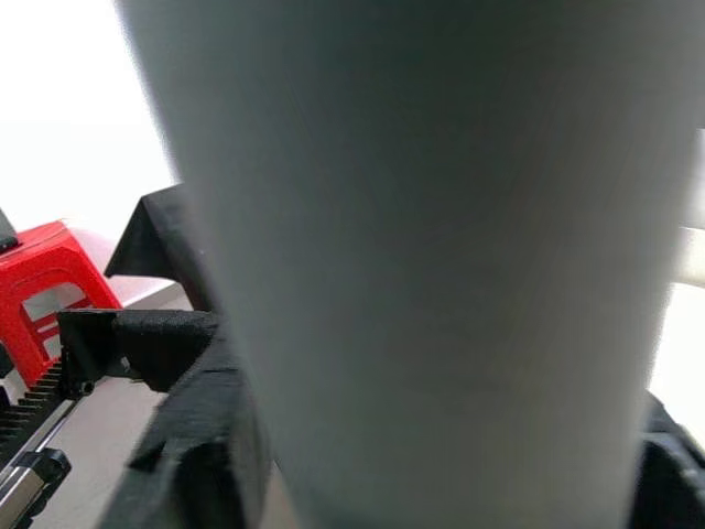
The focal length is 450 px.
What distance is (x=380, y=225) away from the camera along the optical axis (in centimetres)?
4.7

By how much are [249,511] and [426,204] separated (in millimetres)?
52

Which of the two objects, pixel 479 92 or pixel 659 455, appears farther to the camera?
pixel 659 455

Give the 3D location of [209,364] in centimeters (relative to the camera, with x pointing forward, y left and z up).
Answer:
(7.2, 2.3, -1.7)

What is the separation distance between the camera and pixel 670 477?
0.062 m

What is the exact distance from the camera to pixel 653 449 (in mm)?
63

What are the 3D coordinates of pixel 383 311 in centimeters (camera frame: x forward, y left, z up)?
(5.1, -0.4, -0.6)

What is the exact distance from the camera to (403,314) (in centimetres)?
5.1

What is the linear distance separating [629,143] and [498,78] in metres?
0.015

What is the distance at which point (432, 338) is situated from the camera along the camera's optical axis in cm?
5.2

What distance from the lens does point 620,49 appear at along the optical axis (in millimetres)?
39

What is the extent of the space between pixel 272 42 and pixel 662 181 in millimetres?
41

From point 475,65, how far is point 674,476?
0.202ft

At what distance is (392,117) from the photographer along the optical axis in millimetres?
42

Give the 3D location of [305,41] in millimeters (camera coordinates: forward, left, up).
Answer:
(41, 4, 20)

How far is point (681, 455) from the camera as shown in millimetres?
61

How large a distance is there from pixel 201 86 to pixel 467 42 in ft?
0.088

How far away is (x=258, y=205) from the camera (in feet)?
0.165

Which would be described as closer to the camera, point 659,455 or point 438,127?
point 438,127
